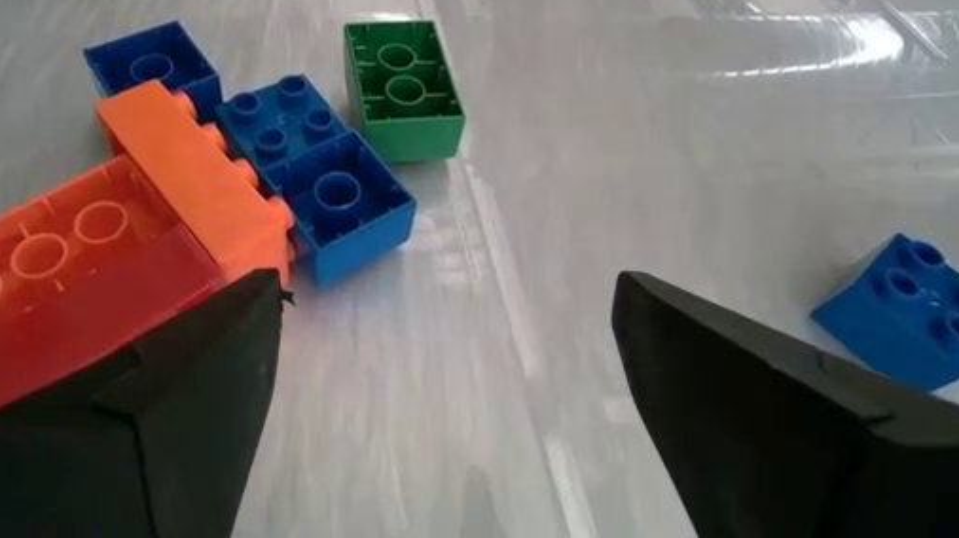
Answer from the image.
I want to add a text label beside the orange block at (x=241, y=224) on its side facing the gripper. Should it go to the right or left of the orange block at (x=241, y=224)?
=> right
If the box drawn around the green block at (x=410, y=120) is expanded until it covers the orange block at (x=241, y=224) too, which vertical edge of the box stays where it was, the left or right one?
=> right
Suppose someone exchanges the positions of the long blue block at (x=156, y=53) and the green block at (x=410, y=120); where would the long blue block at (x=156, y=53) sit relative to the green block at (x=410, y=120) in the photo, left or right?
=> right
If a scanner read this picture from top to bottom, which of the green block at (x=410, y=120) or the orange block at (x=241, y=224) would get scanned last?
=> the orange block
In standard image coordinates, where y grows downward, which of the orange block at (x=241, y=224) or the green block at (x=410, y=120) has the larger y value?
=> the orange block
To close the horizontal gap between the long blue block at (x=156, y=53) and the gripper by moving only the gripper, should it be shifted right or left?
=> left
